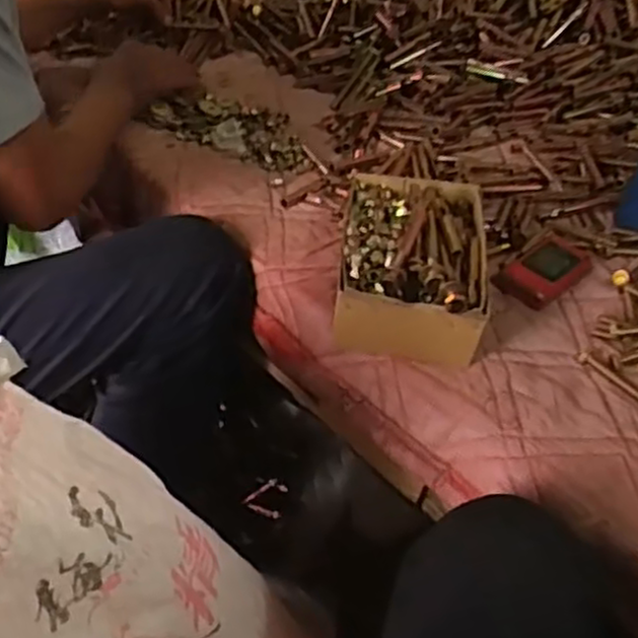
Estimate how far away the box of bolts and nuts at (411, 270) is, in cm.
71.9
